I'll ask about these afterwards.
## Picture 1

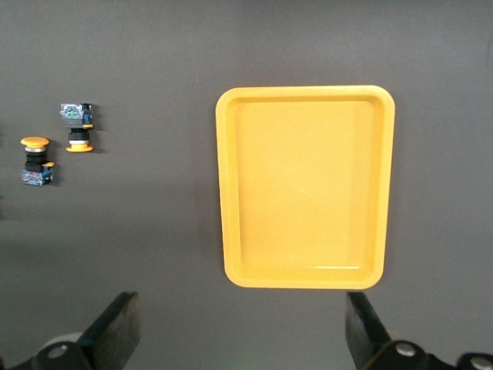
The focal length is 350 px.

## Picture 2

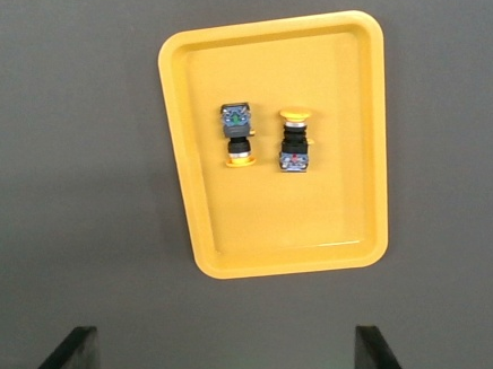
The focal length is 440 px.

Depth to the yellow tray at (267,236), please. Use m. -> About 0.623 m.
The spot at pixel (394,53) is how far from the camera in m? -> About 0.533 m.
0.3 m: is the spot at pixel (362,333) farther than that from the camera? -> No.
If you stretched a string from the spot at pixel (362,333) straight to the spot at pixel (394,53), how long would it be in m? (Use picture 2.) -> About 0.468 m.
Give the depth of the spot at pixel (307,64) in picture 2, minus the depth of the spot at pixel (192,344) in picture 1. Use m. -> -0.148 m.
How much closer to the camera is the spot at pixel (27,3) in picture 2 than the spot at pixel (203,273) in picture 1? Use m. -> 0.107 m.
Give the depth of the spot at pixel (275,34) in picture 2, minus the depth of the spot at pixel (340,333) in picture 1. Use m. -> -0.131 m.
